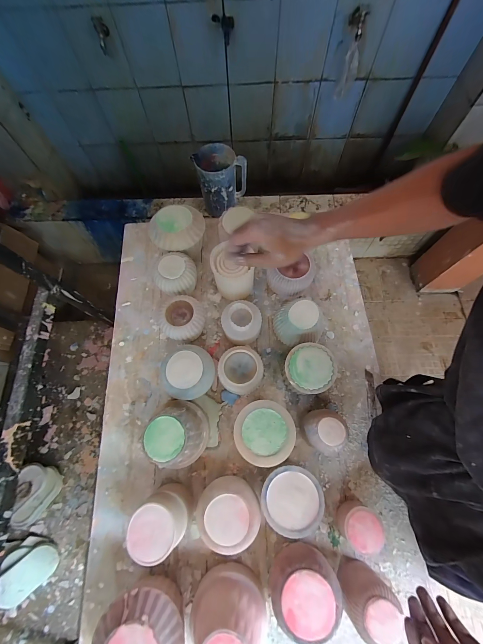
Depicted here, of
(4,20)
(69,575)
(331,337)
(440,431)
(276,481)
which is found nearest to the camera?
(440,431)

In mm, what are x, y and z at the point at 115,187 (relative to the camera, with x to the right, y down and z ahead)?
(-738, -787, 1547)

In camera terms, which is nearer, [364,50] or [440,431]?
[440,431]

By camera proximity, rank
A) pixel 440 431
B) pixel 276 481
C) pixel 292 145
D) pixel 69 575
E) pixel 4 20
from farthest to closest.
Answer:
pixel 292 145 > pixel 4 20 > pixel 69 575 > pixel 276 481 > pixel 440 431

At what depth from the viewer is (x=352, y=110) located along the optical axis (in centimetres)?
124.2

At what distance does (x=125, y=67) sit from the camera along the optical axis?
1.070 m

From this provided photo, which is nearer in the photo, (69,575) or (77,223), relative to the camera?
(69,575)

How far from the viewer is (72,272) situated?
1.458 metres

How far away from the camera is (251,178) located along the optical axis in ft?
5.172

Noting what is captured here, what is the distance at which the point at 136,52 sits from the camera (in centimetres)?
103.1

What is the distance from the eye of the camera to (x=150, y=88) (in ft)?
3.740

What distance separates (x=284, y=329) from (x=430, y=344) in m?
1.168

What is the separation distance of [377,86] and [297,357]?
1.367 m

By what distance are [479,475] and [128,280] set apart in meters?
0.706

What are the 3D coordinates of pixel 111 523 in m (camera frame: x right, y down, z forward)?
(-0.238, 0.370, 0.487)

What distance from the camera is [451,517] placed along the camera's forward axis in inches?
13.67

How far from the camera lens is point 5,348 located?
104.6 cm

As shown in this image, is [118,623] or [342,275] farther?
[342,275]

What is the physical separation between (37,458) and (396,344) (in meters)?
1.589

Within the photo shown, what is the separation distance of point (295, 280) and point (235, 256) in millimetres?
184

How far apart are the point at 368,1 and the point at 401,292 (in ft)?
3.822

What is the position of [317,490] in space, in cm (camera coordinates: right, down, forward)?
(12.4, 27.5, 43.1)

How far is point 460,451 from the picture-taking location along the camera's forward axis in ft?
0.920
